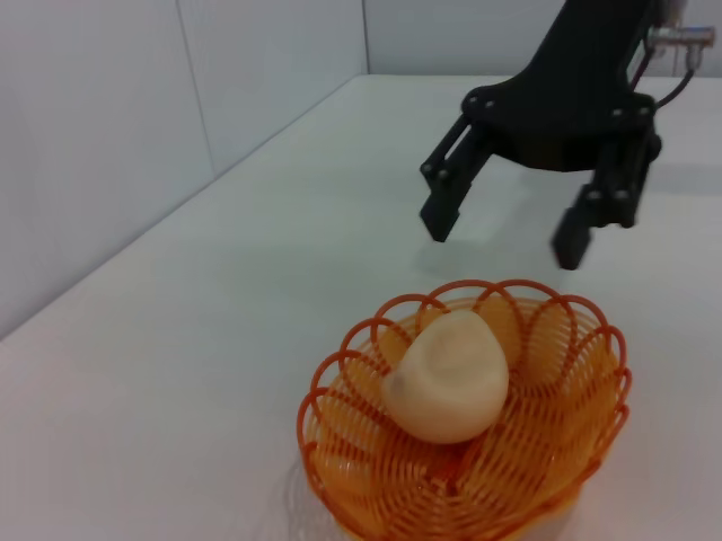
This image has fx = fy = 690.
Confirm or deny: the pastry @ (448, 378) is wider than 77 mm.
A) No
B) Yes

A

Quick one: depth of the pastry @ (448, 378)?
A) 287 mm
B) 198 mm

A

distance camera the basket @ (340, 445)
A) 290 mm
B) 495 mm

A

